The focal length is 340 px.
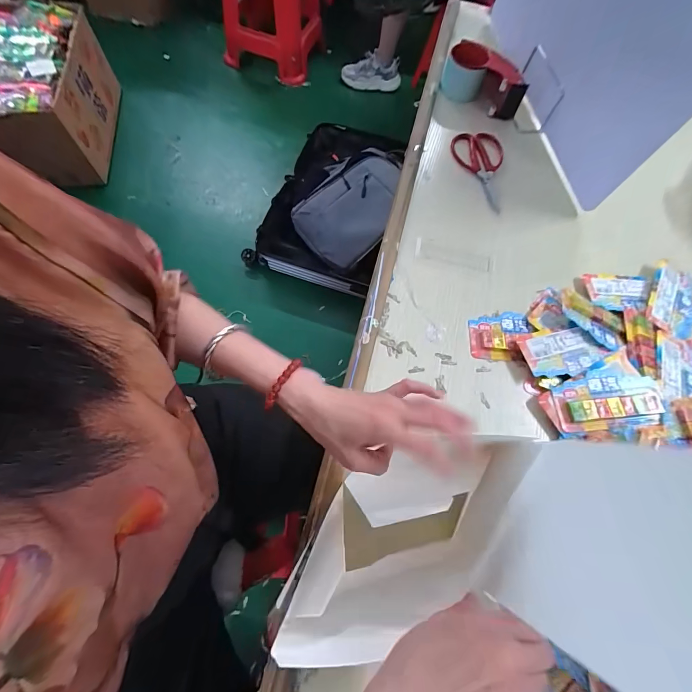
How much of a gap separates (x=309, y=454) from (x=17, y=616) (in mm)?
345

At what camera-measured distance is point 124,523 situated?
0.811 ft

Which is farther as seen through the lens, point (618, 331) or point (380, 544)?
point (618, 331)

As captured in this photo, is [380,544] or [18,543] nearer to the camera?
[18,543]

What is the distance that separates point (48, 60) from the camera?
122.7 centimetres

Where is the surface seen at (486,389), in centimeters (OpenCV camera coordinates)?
(19.8, 6.1, 48.3)

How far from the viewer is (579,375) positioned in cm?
47.8

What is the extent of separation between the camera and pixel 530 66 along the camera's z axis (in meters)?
0.655

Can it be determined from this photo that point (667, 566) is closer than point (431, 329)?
Yes

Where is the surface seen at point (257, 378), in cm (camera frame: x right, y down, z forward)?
(-8.3, 3.0, 32.2)

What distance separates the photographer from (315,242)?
3.966 ft

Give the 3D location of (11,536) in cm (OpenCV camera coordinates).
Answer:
(-15.6, 8.9, 16.0)

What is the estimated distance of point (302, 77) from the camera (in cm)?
178.4

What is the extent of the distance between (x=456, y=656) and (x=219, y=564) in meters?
0.357

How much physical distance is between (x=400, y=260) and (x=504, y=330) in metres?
0.193

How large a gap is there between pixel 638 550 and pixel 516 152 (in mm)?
704

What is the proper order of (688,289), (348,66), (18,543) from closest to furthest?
(18,543)
(688,289)
(348,66)

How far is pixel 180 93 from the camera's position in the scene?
1.774 meters

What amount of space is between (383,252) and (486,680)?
0.482 m

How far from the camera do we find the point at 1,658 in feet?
0.511

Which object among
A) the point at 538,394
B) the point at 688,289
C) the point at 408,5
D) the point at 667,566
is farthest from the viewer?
the point at 408,5

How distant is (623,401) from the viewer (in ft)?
1.496

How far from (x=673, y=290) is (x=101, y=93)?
1987mm
